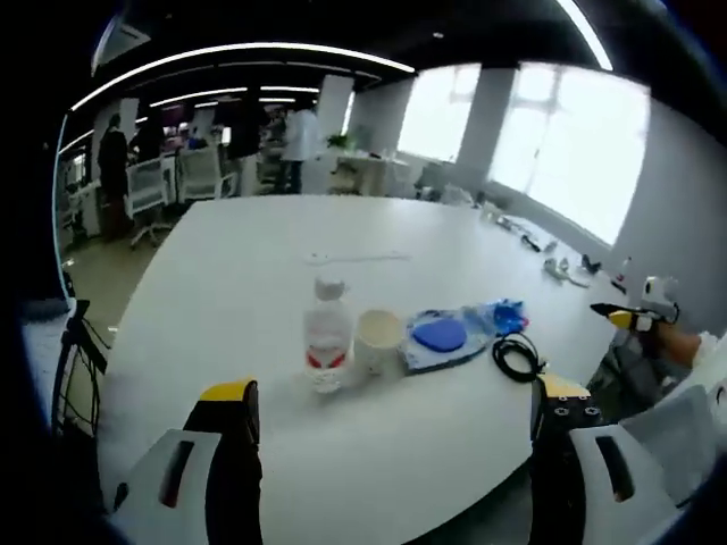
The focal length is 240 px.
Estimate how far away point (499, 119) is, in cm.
226.0
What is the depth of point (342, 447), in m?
0.234
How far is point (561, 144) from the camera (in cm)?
170.6
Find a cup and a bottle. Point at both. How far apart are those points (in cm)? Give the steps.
Cup: at (379, 329), depth ≈ 31.2 cm
Bottle: at (326, 323), depth ≈ 22.7 cm
Offset across the image ≈ 5.5 cm
Depth offset = 31.2 - 22.7 = 8.5 cm
Straight-line distance = √(offset across the image² + depth offset²) = √(5.5² + 8.5²) = 10.1 cm
